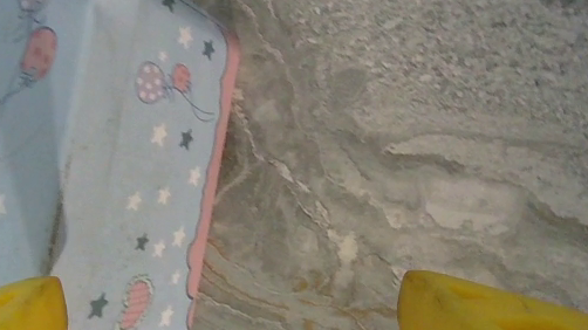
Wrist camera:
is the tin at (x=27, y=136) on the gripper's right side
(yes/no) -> no
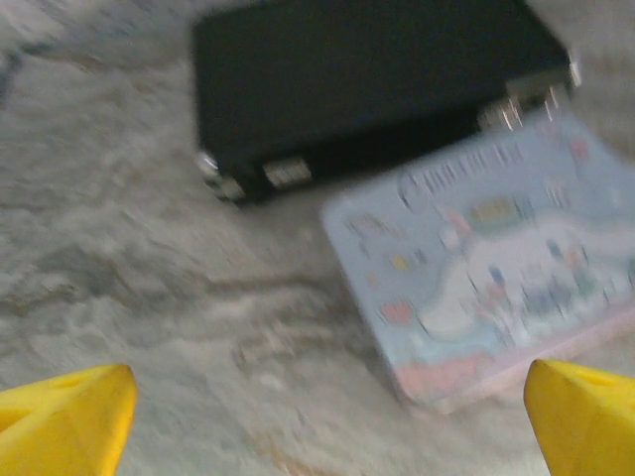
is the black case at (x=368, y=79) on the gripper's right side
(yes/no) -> yes
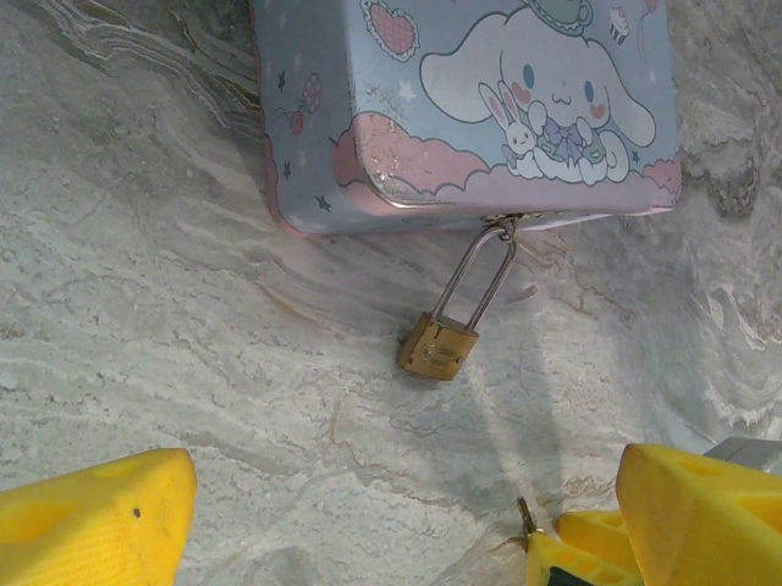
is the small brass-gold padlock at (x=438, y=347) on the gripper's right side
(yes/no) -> yes
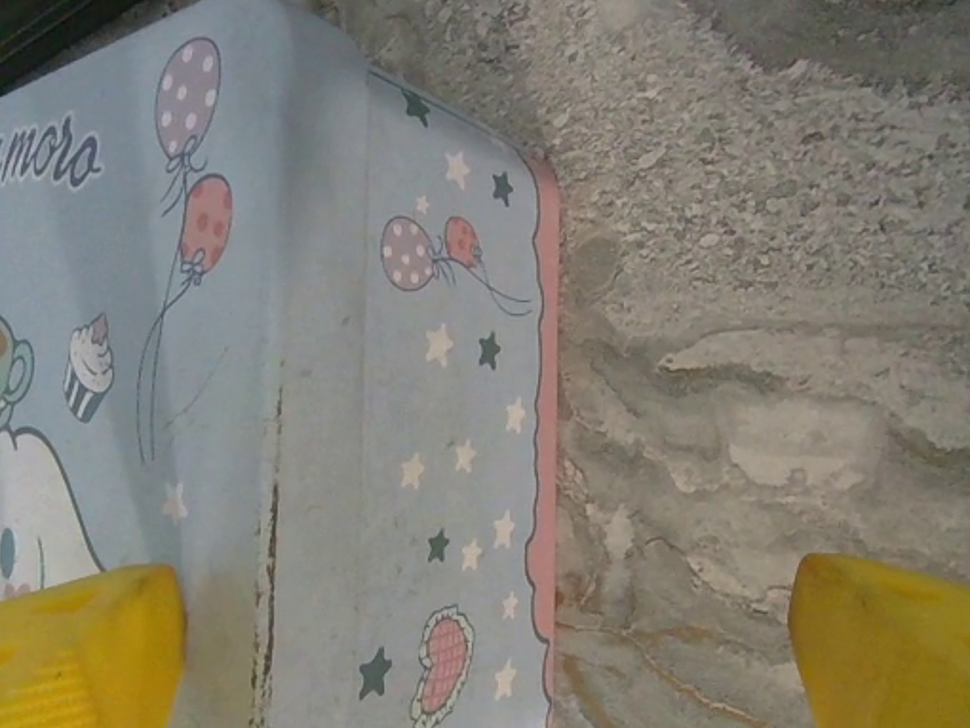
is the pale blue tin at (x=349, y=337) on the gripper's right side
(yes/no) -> no
